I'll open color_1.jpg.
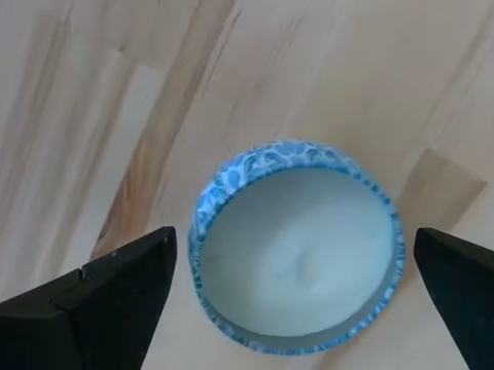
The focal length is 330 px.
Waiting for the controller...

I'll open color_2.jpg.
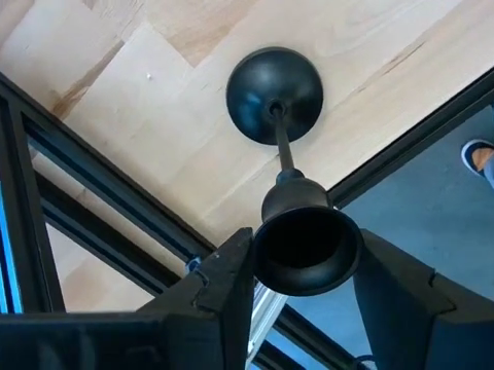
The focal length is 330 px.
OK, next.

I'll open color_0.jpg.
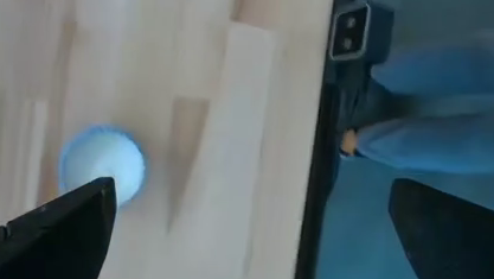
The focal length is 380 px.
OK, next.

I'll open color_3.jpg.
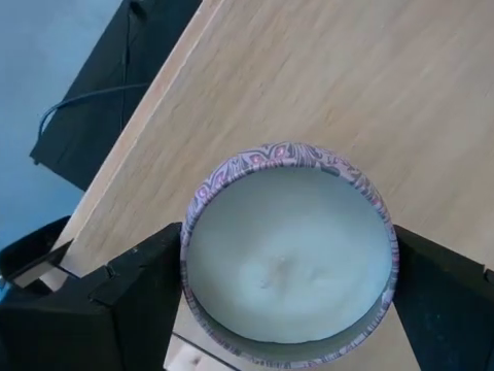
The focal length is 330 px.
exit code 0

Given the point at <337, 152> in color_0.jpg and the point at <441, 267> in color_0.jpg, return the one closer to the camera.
point at <441, 267> in color_0.jpg
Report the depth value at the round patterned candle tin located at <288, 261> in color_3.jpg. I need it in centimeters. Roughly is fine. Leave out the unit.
9
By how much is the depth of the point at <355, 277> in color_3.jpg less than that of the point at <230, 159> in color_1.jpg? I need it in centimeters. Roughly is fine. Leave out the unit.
3
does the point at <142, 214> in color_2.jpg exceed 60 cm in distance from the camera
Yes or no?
no
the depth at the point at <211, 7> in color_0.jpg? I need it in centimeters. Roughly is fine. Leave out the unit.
33
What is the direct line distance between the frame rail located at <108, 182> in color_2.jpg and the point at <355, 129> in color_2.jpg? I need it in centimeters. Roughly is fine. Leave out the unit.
20
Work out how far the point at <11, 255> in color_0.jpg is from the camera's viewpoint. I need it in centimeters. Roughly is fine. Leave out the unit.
6
